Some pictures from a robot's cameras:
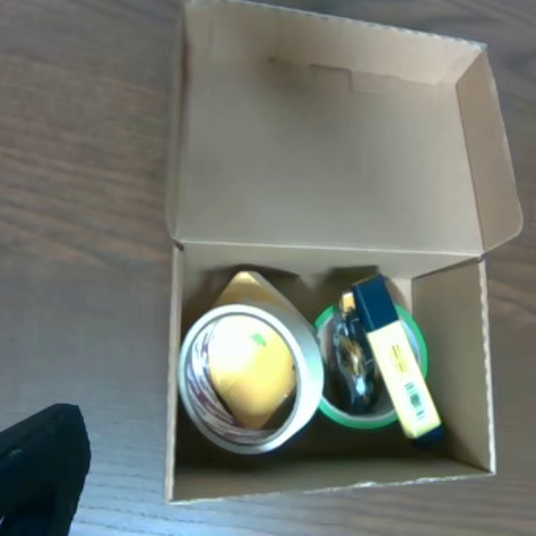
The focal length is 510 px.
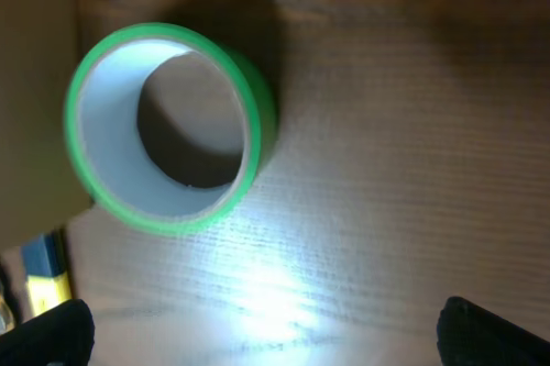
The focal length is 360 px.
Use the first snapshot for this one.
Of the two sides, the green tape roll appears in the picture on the right.
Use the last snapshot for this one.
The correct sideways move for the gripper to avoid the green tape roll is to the right.
